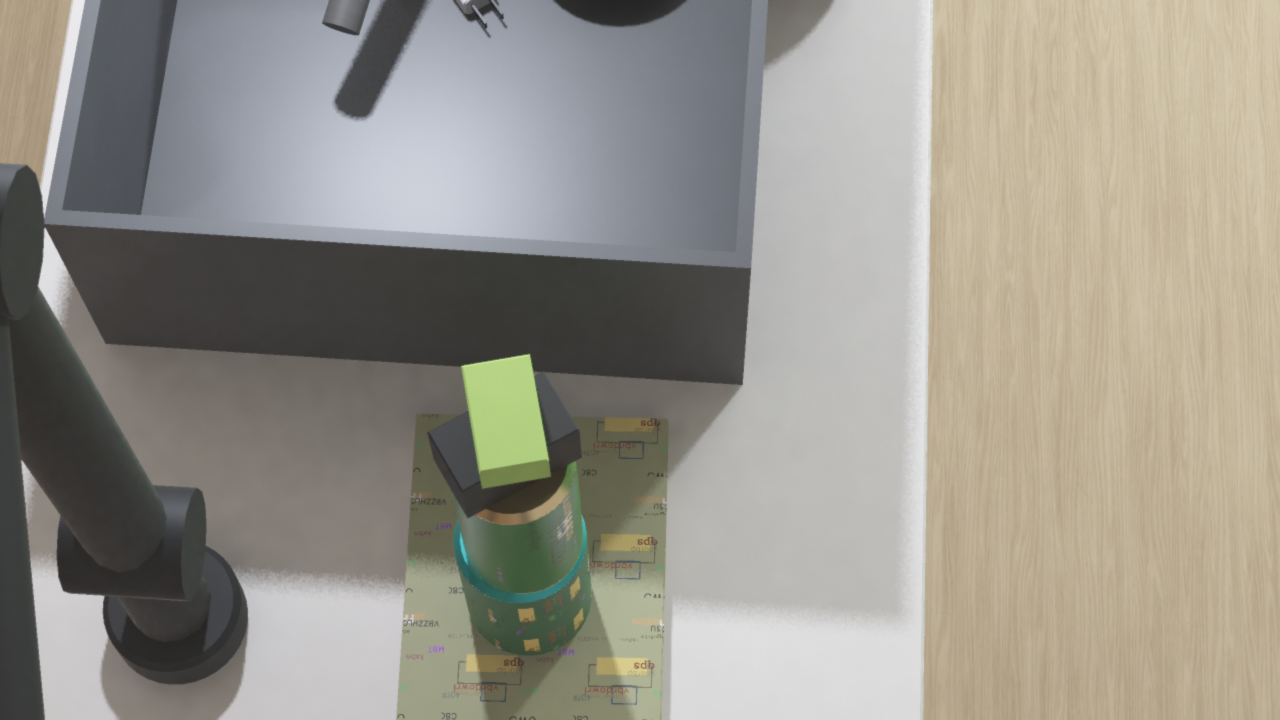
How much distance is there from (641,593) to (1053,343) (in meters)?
1.046

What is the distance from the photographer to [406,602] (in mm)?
1481

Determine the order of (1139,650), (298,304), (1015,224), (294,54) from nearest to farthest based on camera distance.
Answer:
(298,304) < (294,54) < (1139,650) < (1015,224)

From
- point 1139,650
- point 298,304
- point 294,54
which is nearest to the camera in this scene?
point 298,304

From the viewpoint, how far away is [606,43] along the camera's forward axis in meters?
1.642

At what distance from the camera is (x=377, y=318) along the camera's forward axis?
4.906 ft

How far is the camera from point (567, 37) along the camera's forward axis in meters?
1.644

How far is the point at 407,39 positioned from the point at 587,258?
1.042 feet

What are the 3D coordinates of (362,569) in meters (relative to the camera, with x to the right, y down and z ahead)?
(-0.167, 0.126, 1.504)

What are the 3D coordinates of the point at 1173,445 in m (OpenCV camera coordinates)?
(0.511, 0.082, 2.391)

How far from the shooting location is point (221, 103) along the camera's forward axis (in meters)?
1.627

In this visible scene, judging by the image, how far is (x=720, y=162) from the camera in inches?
63.24

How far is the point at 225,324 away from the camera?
4.990 feet

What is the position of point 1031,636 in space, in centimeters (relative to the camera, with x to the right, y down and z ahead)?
(36.4, 25.7, 231.8)

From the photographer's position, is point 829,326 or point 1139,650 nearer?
point 829,326

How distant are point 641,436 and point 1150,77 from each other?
1.201 m

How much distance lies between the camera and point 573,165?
1606mm

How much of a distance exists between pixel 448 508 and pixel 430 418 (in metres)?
0.060

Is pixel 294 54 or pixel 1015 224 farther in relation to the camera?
pixel 1015 224

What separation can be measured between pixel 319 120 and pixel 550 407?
1.496 feet

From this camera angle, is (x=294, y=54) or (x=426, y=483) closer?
(x=426, y=483)

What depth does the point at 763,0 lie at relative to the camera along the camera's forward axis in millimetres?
1460

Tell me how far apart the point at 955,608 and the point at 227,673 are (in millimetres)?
1008
